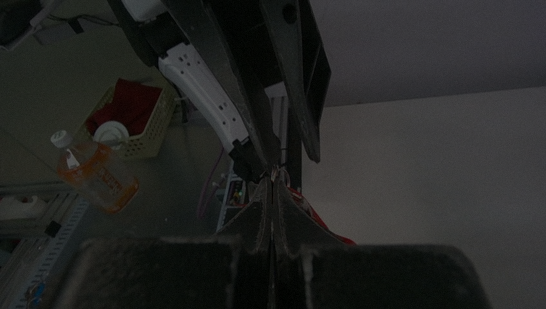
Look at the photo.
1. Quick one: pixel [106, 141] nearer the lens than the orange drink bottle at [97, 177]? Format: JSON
{"value": false}
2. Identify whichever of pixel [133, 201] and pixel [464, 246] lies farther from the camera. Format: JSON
{"value": "pixel [133, 201]"}
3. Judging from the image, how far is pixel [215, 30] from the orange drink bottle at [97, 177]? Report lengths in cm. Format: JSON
{"value_cm": 51.0}
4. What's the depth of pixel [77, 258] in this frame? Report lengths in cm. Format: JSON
{"value_cm": 3.2}
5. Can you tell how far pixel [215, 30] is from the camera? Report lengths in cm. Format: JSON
{"value_cm": 15.0}
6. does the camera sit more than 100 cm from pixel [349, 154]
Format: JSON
{"value": false}
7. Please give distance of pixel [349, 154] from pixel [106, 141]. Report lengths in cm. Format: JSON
{"value_cm": 57.3}
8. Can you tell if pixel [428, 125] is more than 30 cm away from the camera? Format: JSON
{"value": true}
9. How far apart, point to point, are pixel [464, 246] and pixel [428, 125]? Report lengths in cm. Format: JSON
{"value_cm": 28.9}
